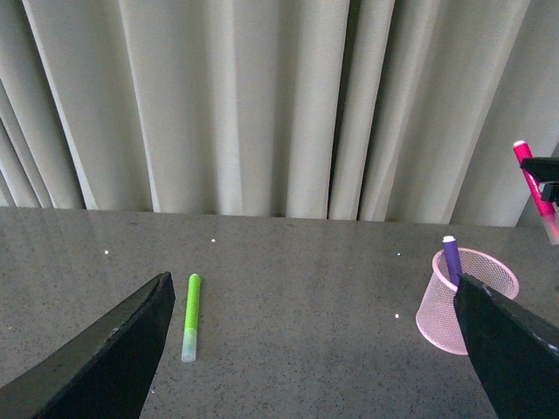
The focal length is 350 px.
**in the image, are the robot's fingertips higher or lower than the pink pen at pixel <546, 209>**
The robot's fingertips are lower in the image.

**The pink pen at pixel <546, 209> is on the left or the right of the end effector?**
Hmm, right.

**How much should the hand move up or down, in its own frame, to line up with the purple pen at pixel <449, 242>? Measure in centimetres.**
The gripper should go 16.3 cm down.

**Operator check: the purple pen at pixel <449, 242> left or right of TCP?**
I'm going with right.

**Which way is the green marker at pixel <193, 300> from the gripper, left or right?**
Left for the green marker at pixel <193, 300>.

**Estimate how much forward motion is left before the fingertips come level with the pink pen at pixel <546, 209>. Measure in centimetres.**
Around 22.2 cm forward.

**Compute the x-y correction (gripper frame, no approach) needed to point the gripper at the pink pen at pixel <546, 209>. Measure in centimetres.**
It's 25.7 cm right and 9.7 cm down in the gripper's frame.

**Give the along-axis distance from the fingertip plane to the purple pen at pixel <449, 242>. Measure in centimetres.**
Still 26.0 cm.

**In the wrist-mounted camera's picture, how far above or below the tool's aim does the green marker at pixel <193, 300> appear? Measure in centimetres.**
You need 25.7 cm down.

